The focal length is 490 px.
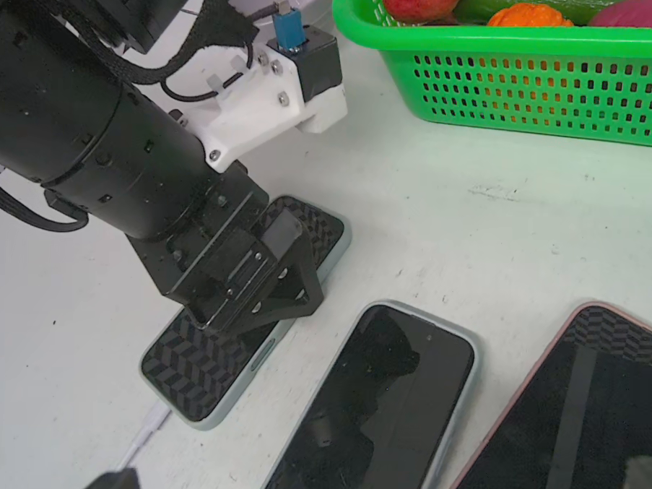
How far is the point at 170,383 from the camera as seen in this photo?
305 mm

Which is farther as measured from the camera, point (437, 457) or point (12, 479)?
point (12, 479)

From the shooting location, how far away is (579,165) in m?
0.299

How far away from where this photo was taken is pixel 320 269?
0.303 metres

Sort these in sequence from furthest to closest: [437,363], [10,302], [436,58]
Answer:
[10,302], [436,58], [437,363]

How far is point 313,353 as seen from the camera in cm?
28.7

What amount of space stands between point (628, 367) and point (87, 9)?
0.864 feet

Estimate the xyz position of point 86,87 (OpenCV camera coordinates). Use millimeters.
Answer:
(-92, -57, 182)

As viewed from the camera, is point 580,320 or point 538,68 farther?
point 538,68

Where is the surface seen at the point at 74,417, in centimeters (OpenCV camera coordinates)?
(-16.3, 10.3, 32.3)

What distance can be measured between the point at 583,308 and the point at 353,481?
13.7cm

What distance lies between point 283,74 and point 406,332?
144mm

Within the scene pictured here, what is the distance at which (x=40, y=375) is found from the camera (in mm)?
349

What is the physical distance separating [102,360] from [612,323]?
0.311 meters

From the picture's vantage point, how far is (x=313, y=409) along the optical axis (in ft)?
0.860

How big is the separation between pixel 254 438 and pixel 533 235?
0.190m

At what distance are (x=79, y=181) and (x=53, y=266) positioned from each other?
25.6 centimetres

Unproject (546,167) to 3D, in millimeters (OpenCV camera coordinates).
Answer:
(140, -46, 303)

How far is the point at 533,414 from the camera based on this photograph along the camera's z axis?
0.224 meters

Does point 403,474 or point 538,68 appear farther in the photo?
point 538,68

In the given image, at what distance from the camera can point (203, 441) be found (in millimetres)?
285

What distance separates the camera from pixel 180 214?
0.235m

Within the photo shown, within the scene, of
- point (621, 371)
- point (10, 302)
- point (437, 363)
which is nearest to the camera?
point (621, 371)
